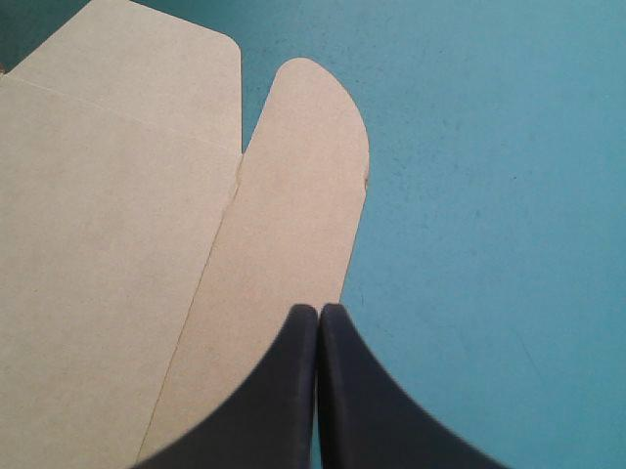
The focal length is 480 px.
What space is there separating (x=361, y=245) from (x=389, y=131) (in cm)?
9.8

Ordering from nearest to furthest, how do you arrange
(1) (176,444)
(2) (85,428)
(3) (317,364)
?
(1) (176,444) → (3) (317,364) → (2) (85,428)

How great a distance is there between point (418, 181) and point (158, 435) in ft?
0.832

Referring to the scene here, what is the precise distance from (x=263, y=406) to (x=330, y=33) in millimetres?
384

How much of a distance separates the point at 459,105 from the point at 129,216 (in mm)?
273

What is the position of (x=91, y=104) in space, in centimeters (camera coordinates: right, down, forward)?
(-17.1, -8.4, 37.9)

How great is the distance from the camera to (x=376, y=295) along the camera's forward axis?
1.143 feet

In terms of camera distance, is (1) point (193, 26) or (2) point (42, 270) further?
(1) point (193, 26)

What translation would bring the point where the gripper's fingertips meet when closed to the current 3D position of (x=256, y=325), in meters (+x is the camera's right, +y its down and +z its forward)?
(-0.040, 0.047, 0.214)

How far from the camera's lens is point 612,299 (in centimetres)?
35.4

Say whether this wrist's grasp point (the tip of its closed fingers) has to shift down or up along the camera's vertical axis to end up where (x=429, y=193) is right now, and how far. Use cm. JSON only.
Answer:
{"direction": "up", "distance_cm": 4.6}

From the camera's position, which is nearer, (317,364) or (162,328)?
(317,364)

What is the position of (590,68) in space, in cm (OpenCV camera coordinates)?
(23.5, -12.1, 41.3)

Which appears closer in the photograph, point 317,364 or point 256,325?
point 317,364

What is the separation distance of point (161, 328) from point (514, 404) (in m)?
0.244

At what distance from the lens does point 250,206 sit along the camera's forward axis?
365mm

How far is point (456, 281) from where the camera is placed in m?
0.354

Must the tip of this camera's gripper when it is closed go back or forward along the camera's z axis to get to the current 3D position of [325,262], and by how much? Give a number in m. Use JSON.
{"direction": "forward", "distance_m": 0.232}

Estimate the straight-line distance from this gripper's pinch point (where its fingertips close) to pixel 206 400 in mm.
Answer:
227

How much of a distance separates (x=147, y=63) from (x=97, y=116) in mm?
60

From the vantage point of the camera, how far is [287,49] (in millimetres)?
407

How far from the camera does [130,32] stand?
402 millimetres

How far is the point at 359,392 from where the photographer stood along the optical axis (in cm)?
8.0

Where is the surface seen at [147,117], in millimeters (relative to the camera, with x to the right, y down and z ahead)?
(-129, -74, 379)

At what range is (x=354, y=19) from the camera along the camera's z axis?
41.8 cm

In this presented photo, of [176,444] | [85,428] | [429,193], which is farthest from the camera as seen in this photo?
[429,193]

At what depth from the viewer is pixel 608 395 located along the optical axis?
334 millimetres
